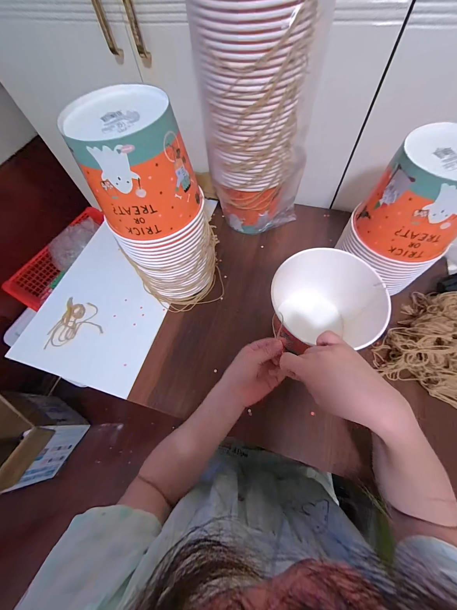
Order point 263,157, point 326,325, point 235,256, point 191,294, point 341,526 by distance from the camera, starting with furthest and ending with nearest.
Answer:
point 235,256 > point 191,294 > point 326,325 > point 263,157 > point 341,526

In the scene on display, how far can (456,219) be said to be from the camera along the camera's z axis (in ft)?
1.016

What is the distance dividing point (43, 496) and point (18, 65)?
1.547 m

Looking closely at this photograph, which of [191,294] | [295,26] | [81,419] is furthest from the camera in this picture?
[81,419]

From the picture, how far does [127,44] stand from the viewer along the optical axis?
1.526 feet

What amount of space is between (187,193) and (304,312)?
1.025 ft

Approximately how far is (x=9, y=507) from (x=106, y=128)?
131.8 centimetres

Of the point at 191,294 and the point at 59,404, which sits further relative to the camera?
the point at 59,404

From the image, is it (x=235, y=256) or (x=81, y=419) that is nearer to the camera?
(x=235, y=256)

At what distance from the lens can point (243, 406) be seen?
32.5 cm

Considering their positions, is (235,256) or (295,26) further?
(235,256)

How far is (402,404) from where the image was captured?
22.8 centimetres

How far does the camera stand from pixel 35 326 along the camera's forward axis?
1.566 feet

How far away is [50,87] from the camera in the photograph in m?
0.774

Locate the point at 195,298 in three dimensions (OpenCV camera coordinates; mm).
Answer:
(-72, -14, 503)

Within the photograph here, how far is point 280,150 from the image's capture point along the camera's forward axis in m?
0.394

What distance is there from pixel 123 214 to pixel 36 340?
347 mm

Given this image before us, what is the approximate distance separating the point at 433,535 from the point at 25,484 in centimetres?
124.4

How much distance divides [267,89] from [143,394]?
51.0cm

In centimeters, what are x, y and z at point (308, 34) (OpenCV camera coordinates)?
(10.0, -33.9, 28.5)

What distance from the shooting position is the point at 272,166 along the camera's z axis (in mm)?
414

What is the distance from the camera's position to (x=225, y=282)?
0.515 metres

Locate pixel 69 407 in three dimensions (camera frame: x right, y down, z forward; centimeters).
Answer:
(-75.8, 48.6, 107.8)
